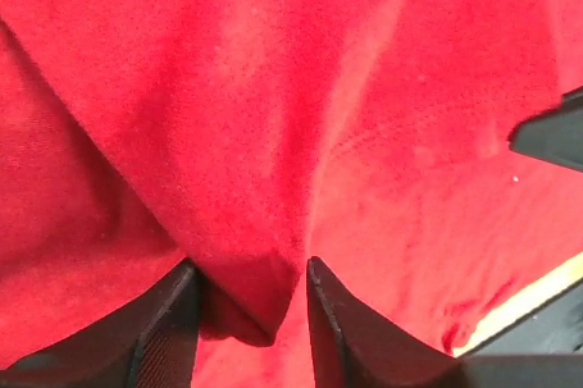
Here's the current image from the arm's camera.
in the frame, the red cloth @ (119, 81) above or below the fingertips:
above
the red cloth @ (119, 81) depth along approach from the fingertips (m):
0.040
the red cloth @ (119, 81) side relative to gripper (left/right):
left
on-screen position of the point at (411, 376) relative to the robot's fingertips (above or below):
below
